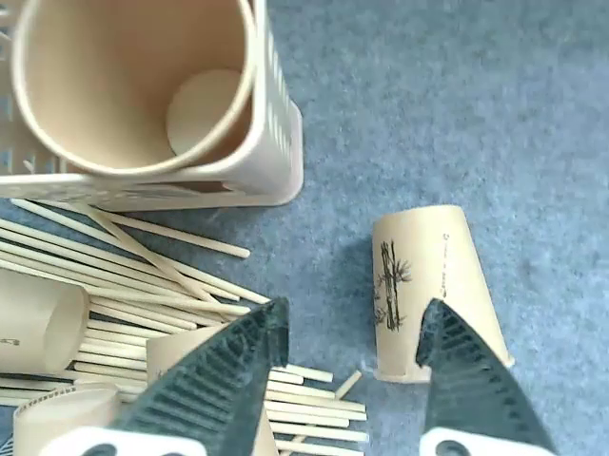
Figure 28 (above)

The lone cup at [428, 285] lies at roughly 0.216 metres from the camera.
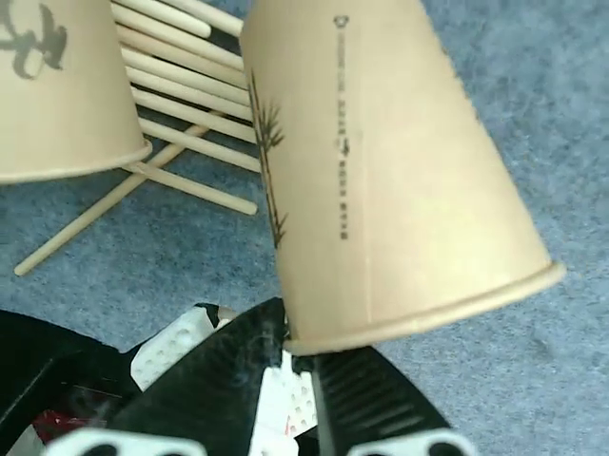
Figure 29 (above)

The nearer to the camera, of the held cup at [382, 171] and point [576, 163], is the held cup at [382, 171].
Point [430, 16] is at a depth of 0.151 metres.
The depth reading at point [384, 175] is 0.088 metres.
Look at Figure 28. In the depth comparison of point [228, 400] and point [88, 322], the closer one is point [228, 400].
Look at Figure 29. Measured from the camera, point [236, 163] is 0.175 metres away.
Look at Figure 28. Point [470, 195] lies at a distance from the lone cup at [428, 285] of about 0.090 metres.
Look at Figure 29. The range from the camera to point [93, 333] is 0.244 metres.
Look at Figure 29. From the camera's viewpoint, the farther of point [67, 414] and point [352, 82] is point [67, 414].
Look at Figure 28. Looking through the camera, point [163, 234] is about 0.285 metres away.
